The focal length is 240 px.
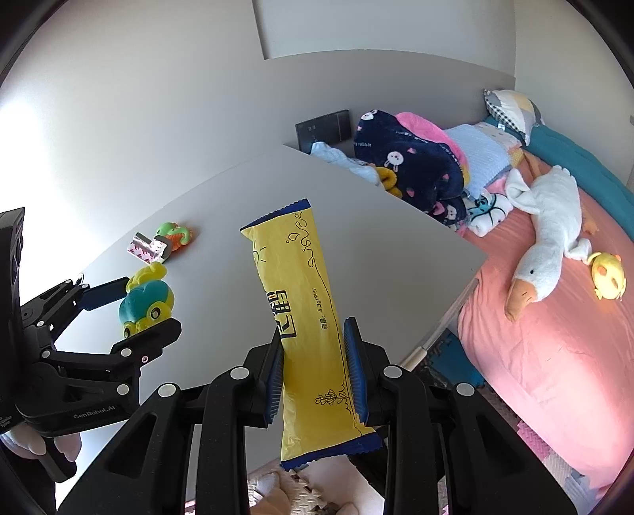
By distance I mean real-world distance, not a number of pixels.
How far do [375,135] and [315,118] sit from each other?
0.514 ft

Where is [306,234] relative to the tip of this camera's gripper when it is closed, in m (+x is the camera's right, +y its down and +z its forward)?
(-0.007, -0.054, 0.006)

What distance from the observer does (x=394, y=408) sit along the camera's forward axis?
6.4 cm

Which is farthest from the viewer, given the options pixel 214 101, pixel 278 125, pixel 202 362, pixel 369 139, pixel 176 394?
pixel 369 139

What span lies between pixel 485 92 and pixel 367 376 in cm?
176.7

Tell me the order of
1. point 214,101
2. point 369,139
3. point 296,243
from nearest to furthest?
point 296,243, point 214,101, point 369,139

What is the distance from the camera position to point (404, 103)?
26.40 inches

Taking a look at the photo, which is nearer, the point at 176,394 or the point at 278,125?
the point at 176,394

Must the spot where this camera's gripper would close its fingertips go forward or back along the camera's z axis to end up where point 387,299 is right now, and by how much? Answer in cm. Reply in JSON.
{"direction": "forward", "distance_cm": 11.5}

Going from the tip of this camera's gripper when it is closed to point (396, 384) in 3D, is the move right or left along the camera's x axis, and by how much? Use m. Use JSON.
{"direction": "right", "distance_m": 0.025}

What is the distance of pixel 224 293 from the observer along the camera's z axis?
274mm

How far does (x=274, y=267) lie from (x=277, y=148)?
485 mm

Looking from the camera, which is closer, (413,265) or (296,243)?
(296,243)

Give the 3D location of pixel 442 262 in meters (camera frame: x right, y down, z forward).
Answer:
(0.149, -0.005, 0.262)

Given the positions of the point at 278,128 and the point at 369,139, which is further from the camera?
the point at 369,139

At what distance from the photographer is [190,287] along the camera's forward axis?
28.7 centimetres

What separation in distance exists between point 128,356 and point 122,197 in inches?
17.05

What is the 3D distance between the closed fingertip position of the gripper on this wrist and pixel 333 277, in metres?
0.144

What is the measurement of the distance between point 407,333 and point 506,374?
754 mm

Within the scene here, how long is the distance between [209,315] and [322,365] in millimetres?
199

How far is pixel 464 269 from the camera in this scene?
0.822 ft

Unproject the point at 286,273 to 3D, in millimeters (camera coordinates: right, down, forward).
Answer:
(-15, 4, 124)

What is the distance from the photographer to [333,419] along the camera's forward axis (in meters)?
0.091

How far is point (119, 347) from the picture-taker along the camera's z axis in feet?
0.330

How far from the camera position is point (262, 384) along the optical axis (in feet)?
0.249

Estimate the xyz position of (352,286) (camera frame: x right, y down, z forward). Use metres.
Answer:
(0.039, 0.021, 0.259)

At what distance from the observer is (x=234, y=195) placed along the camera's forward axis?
40.8 centimetres
